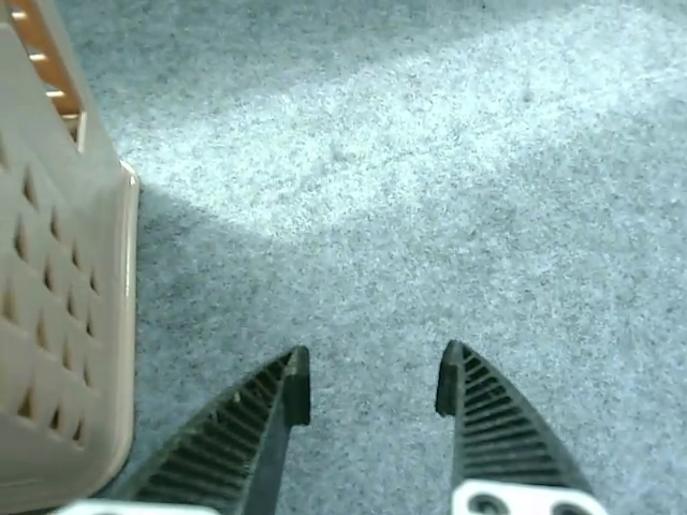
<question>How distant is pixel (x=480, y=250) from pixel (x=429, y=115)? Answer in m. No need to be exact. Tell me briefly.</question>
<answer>The real-world distance between pixel (x=429, y=115) and pixel (x=480, y=250) is approximately 0.08 meters.</answer>
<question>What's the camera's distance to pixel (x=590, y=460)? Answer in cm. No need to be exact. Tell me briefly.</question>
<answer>The depth of pixel (x=590, y=460) is 18 centimeters.</answer>
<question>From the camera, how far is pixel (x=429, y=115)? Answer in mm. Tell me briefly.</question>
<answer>Pixel (x=429, y=115) appears at a camera distance of 246 millimeters.</answer>
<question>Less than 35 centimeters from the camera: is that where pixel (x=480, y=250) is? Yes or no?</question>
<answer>Yes.</answer>
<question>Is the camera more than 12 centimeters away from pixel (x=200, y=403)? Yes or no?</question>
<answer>Yes.</answer>
